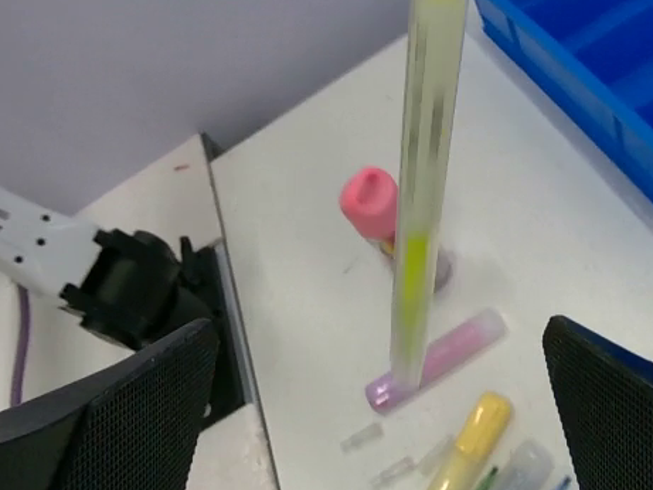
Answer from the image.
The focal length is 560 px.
Q: How far off is the spot at pixel x=112, y=402 from the spot at pixel x=442, y=367?
1: 7.2 inches
2: 13.6 inches
A: 2
Q: Which of the spot at pixel x=255, y=485 and the spot at pixel x=485, y=460 is at the greater distance from the camera?
1: the spot at pixel x=255, y=485
2: the spot at pixel x=485, y=460
A: 1
Q: Find the distance between the spot at pixel x=523, y=383 and the spot at pixel x=65, y=12.
1: 6.1 inches
2: 9.4 inches
3: 14.5 inches
4: 22.3 inches
A: 4
Q: How far is the spot at pixel x=523, y=383 from where the picture was taken?
1: 15.1 inches
2: 32.8 inches
A: 1
Q: The spot at pixel x=112, y=402 — depth?
1: 2.6 inches
2: 3.8 inches
3: 1.8 inches
A: 2
Q: What's the range from the camera to the spot at pixel x=442, y=367?
1: 16.2 inches
2: 33.0 inches
A: 1
Q: Can you tell how far the spot at pixel x=65, y=12 is from the camera?
1: 33.9 inches
2: 70.7 inches
3: 23.5 inches
4: 49.0 inches
A: 3
